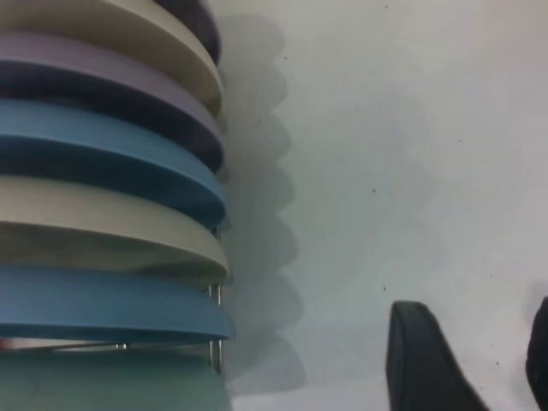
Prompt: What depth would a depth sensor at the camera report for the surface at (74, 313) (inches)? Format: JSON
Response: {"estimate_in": 8.2}

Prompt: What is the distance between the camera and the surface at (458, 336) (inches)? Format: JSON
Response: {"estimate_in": 11.2}

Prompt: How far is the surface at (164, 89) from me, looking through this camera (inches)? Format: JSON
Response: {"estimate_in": 10.7}

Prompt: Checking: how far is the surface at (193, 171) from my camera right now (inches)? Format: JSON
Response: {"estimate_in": 10.7}

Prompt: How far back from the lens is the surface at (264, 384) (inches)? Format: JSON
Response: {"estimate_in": 13.2}

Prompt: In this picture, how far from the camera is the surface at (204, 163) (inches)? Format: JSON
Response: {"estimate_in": 12.1}

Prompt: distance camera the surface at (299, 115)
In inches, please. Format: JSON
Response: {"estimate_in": 14.1}

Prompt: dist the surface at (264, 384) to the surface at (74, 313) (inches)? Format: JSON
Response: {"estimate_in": 6.4}

